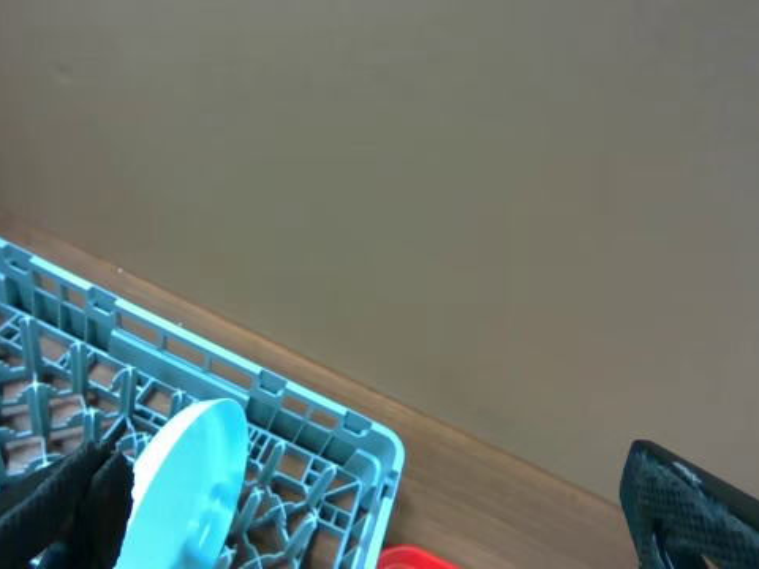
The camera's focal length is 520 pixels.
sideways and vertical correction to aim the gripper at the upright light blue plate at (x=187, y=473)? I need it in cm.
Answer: 14.9 centimeters left, 23.8 centimeters down
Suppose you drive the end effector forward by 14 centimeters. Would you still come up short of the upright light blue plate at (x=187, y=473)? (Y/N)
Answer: Y
